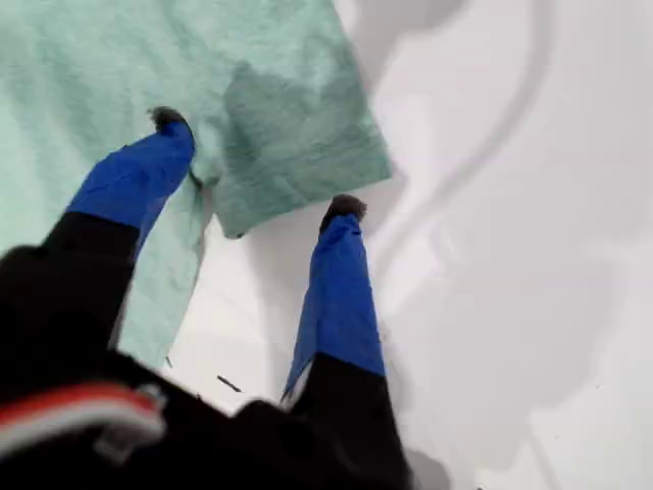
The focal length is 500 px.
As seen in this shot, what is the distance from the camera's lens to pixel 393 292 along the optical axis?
0.773ft

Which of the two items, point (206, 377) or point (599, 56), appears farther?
point (206, 377)

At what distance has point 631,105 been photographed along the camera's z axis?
0.184 meters

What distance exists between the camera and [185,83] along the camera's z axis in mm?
218

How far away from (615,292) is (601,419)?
6.3 centimetres

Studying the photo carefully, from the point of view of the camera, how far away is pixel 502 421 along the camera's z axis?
0.242 meters

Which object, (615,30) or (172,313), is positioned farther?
(172,313)

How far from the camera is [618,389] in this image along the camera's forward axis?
0.220 meters

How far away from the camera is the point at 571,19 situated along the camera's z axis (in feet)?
0.592

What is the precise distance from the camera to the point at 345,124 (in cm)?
20.8

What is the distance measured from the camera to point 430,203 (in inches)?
8.51

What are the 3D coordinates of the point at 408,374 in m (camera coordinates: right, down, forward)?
(0.042, 0.064, 0.249)

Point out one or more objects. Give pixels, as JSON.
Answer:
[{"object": "tshirt", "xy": [296, 113]}]

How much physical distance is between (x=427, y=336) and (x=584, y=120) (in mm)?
113

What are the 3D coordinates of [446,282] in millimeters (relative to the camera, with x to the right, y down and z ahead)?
(55, 17, 226)

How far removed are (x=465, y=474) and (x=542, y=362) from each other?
0.077 metres

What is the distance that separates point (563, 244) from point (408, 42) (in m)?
0.103
